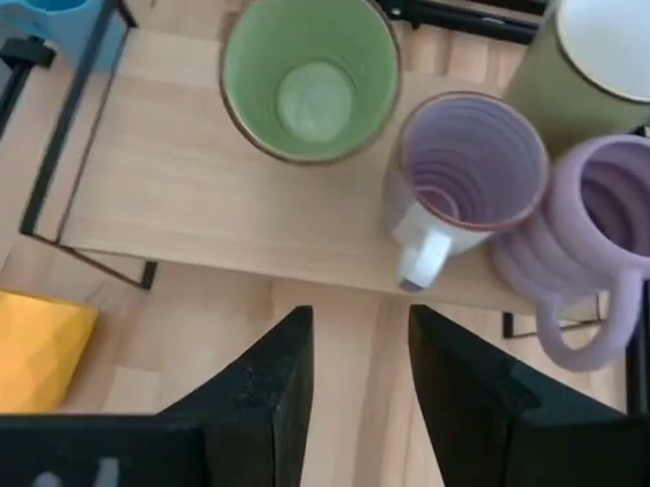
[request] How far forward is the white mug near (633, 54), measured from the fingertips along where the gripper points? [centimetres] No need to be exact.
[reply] Approx. 18 cm.
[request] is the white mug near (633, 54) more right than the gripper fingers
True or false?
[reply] True
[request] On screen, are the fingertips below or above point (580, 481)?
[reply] Above.
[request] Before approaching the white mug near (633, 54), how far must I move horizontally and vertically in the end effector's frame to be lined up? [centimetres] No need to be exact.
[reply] 17 cm right and 7 cm up.
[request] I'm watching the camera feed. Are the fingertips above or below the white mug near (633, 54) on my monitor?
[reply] Below.
